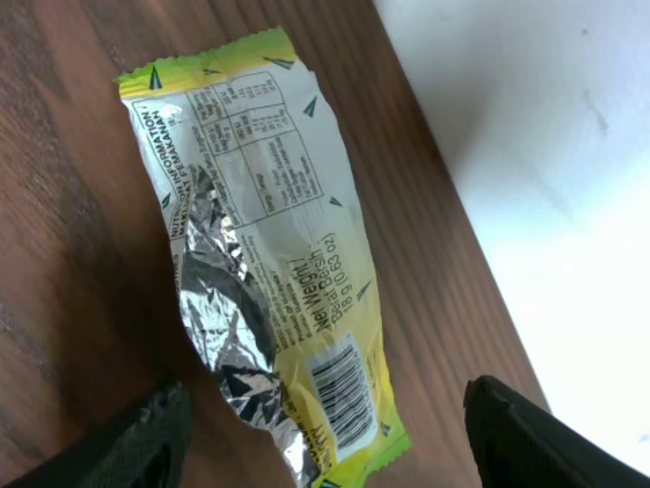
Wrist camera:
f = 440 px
I need to line up with the yellow-green printed snack wrapper at pixel x=241, y=144. How far sideways?
Left 0.7 in.

I need the approach-axis distance from the fingertips to the yellow-green printed snack wrapper at pixel x=241, y=144.
(a) 1.1 in (b) 10.1 in (c) 2.4 in (d) 4.9 in
a

